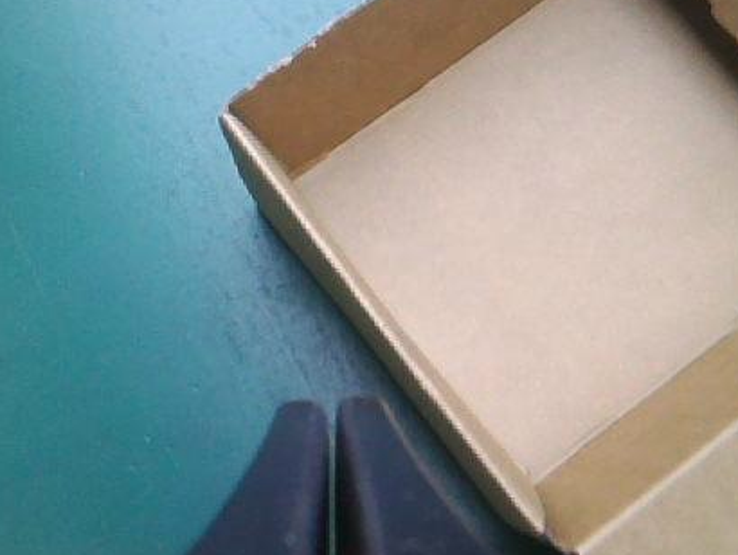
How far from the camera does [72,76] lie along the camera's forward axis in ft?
1.228

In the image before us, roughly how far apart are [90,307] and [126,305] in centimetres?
1.4

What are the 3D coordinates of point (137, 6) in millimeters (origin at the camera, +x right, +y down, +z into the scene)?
(-100, -117, 376)

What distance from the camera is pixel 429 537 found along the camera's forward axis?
8.4 centimetres

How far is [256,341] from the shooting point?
1.158 feet

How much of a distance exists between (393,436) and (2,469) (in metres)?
0.283

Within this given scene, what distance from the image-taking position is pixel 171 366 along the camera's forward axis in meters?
0.350

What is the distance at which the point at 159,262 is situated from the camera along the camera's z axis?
35.8 centimetres

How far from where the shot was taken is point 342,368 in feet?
1.154

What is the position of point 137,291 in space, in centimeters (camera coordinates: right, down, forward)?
(-9.3, 0.5, 35.6)

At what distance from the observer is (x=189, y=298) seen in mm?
356

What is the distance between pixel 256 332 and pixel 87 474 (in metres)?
0.084

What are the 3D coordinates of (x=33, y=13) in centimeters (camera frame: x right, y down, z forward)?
(-14.5, -11.4, 37.6)

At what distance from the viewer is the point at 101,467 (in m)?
0.342

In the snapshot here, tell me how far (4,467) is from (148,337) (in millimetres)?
72

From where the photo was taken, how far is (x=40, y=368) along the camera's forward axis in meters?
0.349
